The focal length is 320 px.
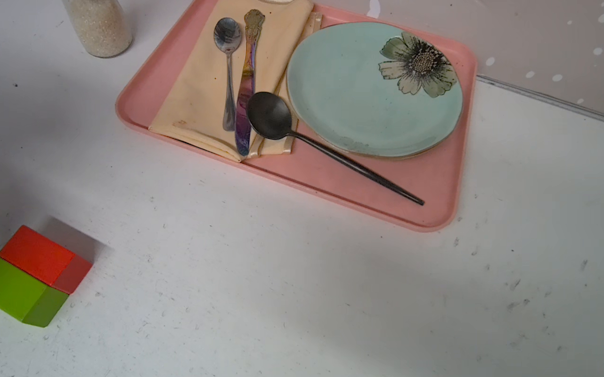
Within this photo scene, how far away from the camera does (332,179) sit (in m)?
0.339

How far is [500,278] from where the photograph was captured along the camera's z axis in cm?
30.2

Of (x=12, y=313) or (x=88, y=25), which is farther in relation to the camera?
(x=88, y=25)

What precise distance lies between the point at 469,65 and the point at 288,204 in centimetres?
29.5

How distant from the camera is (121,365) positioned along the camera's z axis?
9.32 inches

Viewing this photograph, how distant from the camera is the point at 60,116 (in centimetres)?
35.6

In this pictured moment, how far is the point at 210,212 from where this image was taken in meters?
0.311

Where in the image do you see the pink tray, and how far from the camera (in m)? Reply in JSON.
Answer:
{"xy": [441, 211], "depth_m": 0.328}

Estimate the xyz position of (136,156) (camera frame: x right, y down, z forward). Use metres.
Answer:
(-0.180, -0.031, 0.336)

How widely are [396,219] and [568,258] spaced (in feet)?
0.547

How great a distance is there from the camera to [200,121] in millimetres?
348

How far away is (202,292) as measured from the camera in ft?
0.889

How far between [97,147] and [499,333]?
16.93 inches

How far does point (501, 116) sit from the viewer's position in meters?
0.402

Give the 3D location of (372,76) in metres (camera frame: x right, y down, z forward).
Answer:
(0.083, -0.125, 0.405)

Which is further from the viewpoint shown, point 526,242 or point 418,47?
point 418,47

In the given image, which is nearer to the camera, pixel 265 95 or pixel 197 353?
pixel 197 353

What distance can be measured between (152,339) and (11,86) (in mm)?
350
